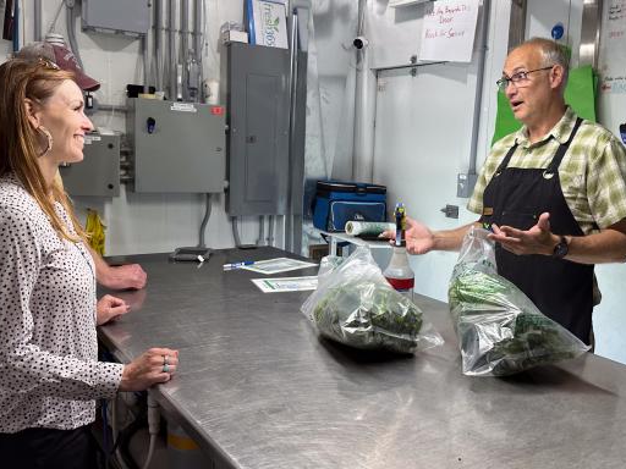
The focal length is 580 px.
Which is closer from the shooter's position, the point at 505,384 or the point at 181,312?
the point at 505,384

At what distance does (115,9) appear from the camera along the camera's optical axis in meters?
3.01

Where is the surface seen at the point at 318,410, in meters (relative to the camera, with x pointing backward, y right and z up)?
(-1.01, 0.01, -0.31)

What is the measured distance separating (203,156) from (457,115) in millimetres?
1480

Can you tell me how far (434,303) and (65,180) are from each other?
2.05 meters

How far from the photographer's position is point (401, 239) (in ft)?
5.23

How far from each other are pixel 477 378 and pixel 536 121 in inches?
44.5

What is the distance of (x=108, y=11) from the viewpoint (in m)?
3.00

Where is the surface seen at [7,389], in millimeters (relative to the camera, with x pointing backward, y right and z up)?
(-1077, -574, -291)

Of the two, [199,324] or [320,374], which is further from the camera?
[199,324]

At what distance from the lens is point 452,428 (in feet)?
3.18

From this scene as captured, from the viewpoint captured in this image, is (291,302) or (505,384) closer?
(505,384)

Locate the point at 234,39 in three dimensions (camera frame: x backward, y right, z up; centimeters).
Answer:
(-337, -46, 113)

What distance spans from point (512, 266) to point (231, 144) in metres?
2.03

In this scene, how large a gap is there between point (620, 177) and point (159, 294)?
144 cm

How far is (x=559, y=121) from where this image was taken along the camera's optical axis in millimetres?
1961

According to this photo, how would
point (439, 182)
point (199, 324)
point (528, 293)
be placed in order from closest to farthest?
1. point (199, 324)
2. point (528, 293)
3. point (439, 182)

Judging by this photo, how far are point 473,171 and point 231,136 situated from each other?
142 centimetres

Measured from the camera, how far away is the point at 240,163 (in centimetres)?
355

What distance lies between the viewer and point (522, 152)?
6.68ft

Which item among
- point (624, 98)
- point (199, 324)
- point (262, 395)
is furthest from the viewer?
point (624, 98)

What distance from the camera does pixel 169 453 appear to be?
150 centimetres

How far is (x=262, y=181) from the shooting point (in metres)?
3.64
